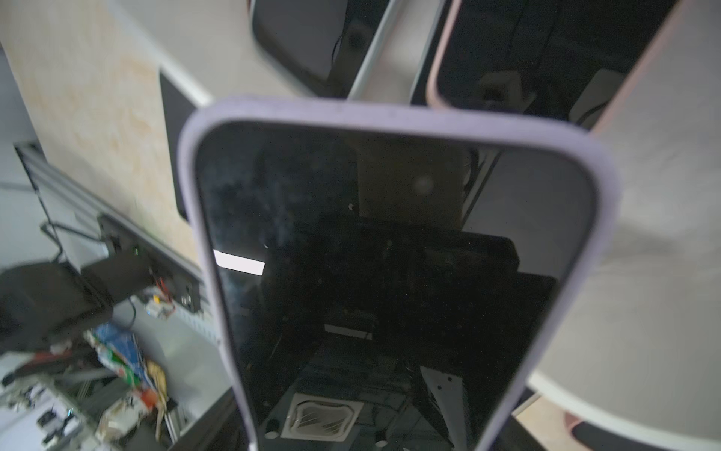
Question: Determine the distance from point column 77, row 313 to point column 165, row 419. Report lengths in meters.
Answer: 0.481 meters

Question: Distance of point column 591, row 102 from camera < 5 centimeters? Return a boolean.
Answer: False

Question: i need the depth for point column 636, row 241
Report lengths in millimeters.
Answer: 129 millimeters

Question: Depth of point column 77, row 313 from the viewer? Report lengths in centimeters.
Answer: 28.9 centimeters

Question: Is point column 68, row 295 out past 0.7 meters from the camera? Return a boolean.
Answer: False

